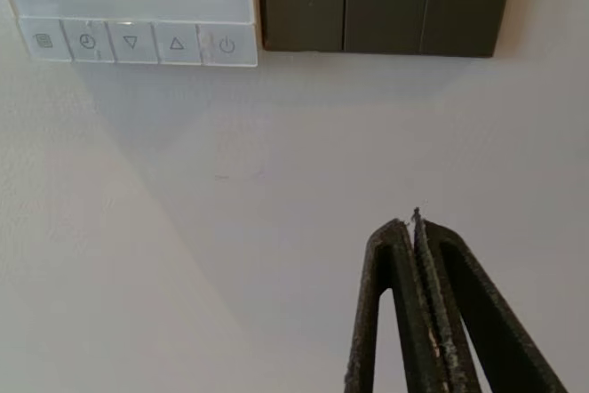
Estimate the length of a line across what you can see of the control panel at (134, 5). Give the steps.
Actual size ~ 8.4 cm
Edges: (12, 5), (256, 5)
Size in pixels = 256 - 12 = 244 px
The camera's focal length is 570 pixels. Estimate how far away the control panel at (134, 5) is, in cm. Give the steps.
Depth = focal length * actual size / size in pixels = 570 * 8.4 / 244 = 19.6 cm
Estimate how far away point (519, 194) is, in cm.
28.7
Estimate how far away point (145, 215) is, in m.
0.296
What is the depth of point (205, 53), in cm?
20.3
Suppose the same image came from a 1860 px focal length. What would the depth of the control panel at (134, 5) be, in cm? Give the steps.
Depth = focal length * actual size / size in pixels = 1860 * 8.4 / 244 = 64.0 cm
